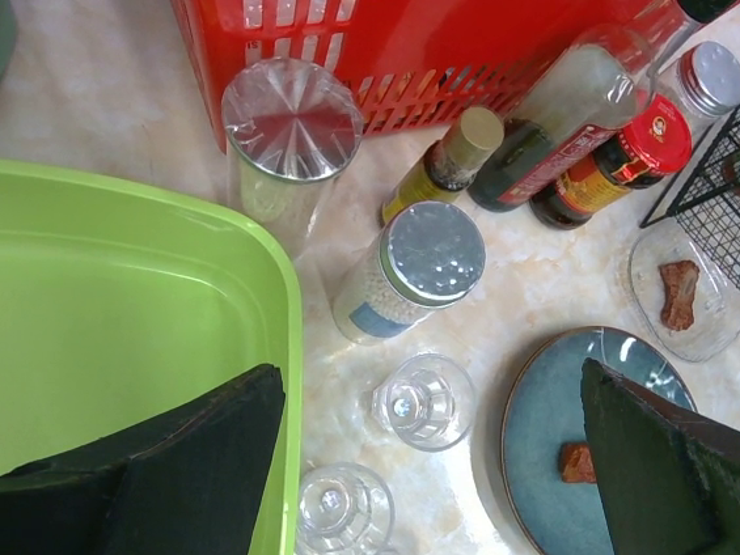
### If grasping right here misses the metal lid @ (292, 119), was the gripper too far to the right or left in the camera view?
Right.

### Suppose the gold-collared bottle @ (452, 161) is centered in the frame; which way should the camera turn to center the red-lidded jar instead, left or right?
Right.

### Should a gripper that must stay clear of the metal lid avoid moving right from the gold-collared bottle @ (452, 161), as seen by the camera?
No.

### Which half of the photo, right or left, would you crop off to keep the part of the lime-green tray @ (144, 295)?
Right.

